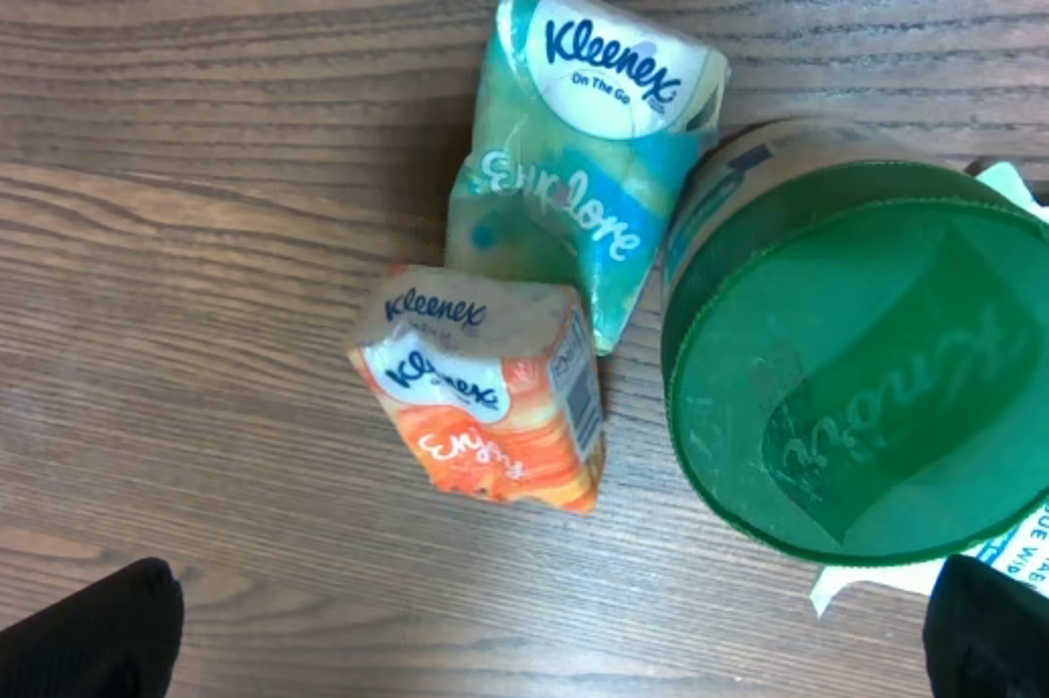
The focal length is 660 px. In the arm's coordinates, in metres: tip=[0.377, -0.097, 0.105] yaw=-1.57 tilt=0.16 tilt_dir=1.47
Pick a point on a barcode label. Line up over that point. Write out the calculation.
Barcode label: at (574, 373)
Spot straight below the gripper: (577, 386)
Error right in the image ≈ -0.001 m
Error up in the image ≈ 0.002 m
Image right, in the arm's axes = (cos(yaw), sin(yaw)) = (cos(-1.57), sin(-1.57)) = (0.001, -1.000)
Image up, in the arm's axes = (-sin(yaw), cos(yaw)) = (1.000, 0.001)
Move = error right * image right + error up * image up = -0.001 * (0.001, -1.000) + 0.002 * (1.000, 0.001) = (0.002, 0.001) m
Target = tip + move = (0.377, -0.097) + (0.002, 0.001) = (0.379, -0.096) m
Distance to move = sqrt(0.002^2 + 0.001^2) = 0.002 m
Lined up before the move (within 0.02 m)? 0.002 < 0.02, so yes
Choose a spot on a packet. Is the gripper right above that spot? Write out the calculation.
Packet: at (600, 98)
Spot straight below the gripper: (577, 386)
Error right in the image ≈ 0.002 m
Error up in the image ≈ 0.063 m
Image right, in the arm's axes = (cos(yaw), sin(yaw)) = (cos(-1.57), sin(-1.57)) = (0.001, -1.000)
Image up, in the arm's axes = (-sin(yaw), cos(yaw)) = (1.000, 0.001)
Move = error right * image right + error up * image up = 0.002 * (0.001, -1.000) + 0.063 * (1.000, 0.001) = (0.063, -0.002) m
Target = tip + move = (0.377, -0.097) + (0.063, -0.002) = (0.440, -0.099) m
Distance to move = sqrt(0.063^2 + (-0.002)^2) = 0.063 m
Lined up (within 0.02 m)? 0.063 >= 0.02, so no
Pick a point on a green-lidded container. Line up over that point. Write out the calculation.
Green-lidded container: at (898, 330)
Spot straight below the gripper: (577, 386)
Error right in the image ≈ 0.050 m
Error up in the image ≈ 0.036 m
Image right, in the arm's axes = (cos(yaw), sin(yaw)) = (cos(-1.57), sin(-1.57)) = (0.001, -1.000)
Image up, in the arm's axes = (-sin(yaw), cos(yaw)) = (1.000, 0.001)
Move = error right * image right + error up * image up = 0.050 * (0.001, -1.000) + 0.036 * (1.000, 0.001) = (0.036, -0.050) m
Target = tip + move = (0.377, -0.097) + (0.036, -0.050) = (0.413, -0.147) m
Distance to move = sqrt(0.036^2 + (-0.050)^2) = 0.062 m
Lined up before the move (within 0.02 m)? 0.062 >= 0.02, so no
